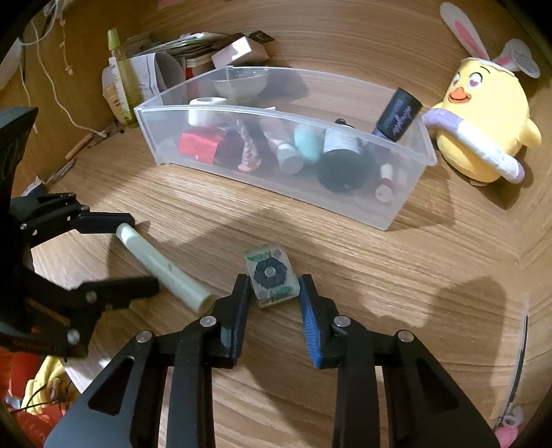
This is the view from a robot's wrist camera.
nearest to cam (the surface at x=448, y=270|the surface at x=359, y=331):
surface at x=359, y=331
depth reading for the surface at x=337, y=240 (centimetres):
15.0
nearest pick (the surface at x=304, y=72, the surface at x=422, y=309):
surface at x=422, y=309
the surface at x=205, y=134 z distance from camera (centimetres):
15.8
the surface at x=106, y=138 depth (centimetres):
31.1
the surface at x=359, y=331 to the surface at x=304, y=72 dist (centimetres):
27.1
